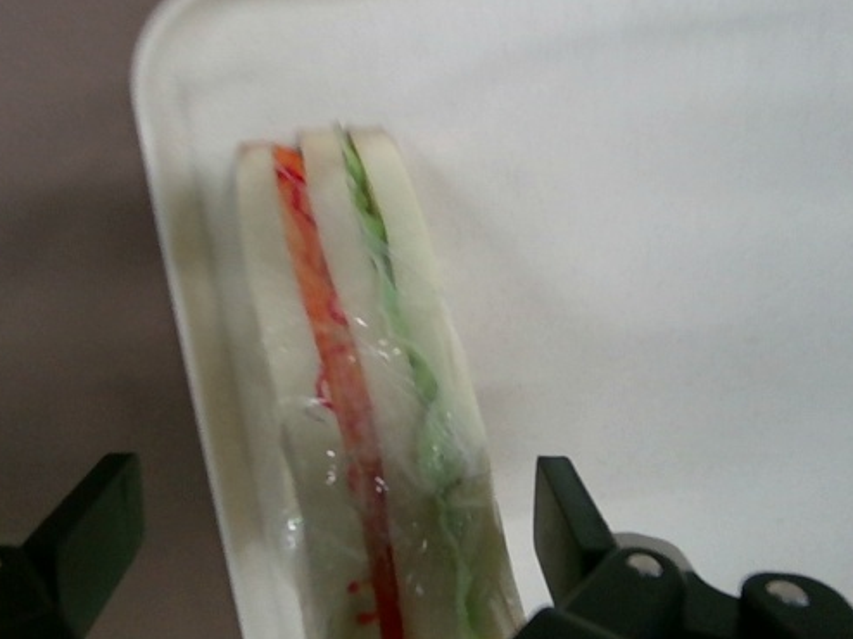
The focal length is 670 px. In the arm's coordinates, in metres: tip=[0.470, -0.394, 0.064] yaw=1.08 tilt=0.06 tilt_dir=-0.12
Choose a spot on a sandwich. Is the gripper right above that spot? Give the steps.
Sandwich: at (363, 432)
Where the gripper would land: (343, 465)
Offset right in the image: about 0.005 m
Offset up in the image: about 0.015 m
Image right, in the arm's axes = (cos(yaw), sin(yaw)) = (cos(1.08), sin(1.08)) = (0.471, 0.882)
Image up, in the arm's axes = (-sin(yaw), cos(yaw)) = (-0.882, 0.471)
Move = offset right * image right + offset up * image up = 0.005 * (0.471, 0.882) + 0.015 * (-0.882, 0.471) = (-0.011, 0.011) m
Goal = tip + move = (0.470, -0.394) + (-0.011, 0.011) = (0.459, -0.383) m
Distance to move = sqrt((-0.011)^2 + 0.011^2) = 0.016 m
Lined up (within 0.02 m)? 0.016 < 0.02, so yes
